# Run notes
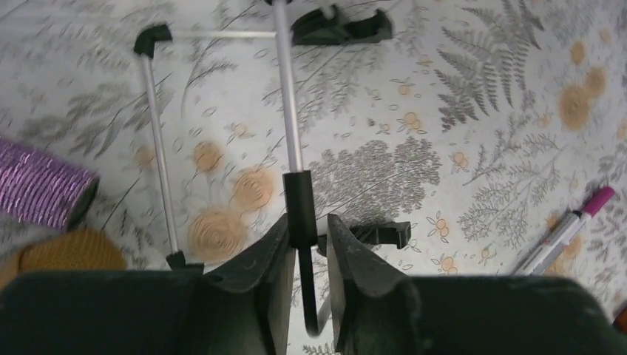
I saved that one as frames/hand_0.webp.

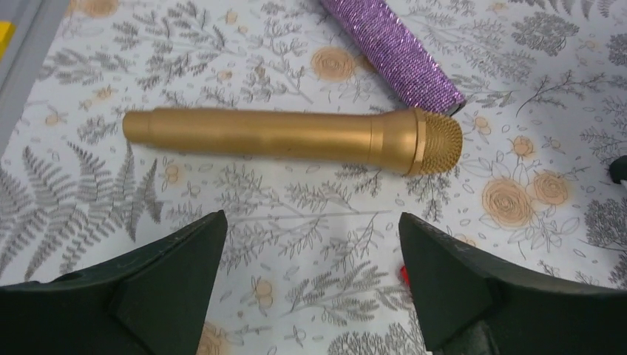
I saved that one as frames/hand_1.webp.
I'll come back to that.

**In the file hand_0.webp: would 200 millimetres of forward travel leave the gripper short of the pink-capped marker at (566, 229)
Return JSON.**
{"estimate": false}

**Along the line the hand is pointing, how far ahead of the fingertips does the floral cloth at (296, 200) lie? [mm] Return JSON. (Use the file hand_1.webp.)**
{"estimate_mm": 56}

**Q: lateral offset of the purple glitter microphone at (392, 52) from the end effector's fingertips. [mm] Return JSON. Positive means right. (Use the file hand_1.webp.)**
{"right_mm": 63}

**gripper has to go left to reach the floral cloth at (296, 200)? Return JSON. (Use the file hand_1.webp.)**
{"estimate": true}

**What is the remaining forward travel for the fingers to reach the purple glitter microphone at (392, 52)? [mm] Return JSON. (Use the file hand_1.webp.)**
{"estimate_mm": 157}

